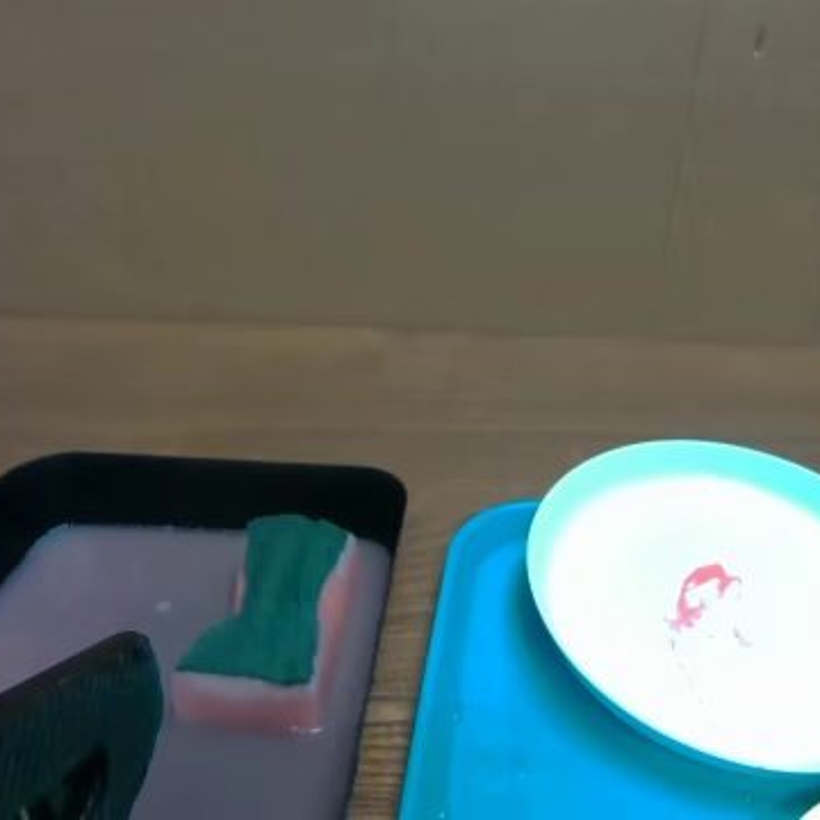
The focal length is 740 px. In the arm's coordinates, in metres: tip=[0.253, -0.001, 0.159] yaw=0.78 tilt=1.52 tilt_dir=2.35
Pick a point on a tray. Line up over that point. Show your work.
Tray: at (470, 686)
Going straight down, the gripper lands: below the image
Error right in the image ≈ -0.006 m
Error up in the image ≈ 0.139 m
Image right, in the arm's axes = (cos(yaw), sin(yaw)) = (cos(0.78), sin(0.78)) = (0.711, 0.703)
Image up, in the arm's axes = (-sin(yaw), cos(yaw)) = (-0.703, 0.711)
Move = error right · image right + error up · image up = -0.006 · (0.711, 0.703) + 0.139 · (-0.703, 0.711) = (-0.102, 0.095) m
Target = tip + move = (0.253, -0.001) + (-0.102, 0.095) = (0.151, 0.094) m
Distance to move = √((-0.102)² + 0.095²) = 0.139 m
Already lined up (within 0.02 m)? 0.139 ≥ 0.02, so no
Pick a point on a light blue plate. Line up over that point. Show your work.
Light blue plate: at (732, 604)
Going straight down, the gripper lands: below the image
Error right in the image ≈ 0.111 m
Error up in the image ≈ 0.188 m
Image right, in the arm's axes = (cos(yaw), sin(yaw)) = (cos(0.78), sin(0.78)) = (0.711, 0.703)
Image up, in the arm's axes = (-sin(yaw), cos(yaw)) = (-0.703, 0.711)
Move = error right · image right + error up · image up = 0.111 · (0.711, 0.703) + 0.188 · (-0.703, 0.711) = (-0.053, 0.212) m
Target = tip + move = (0.253, -0.001) + (-0.053, 0.212) = (0.200, 0.211) m
Distance to move = √((-0.053)² + 0.212²) = 0.219 m
Already lined up (within 0.02 m)? 0.219 ≥ 0.02, so no
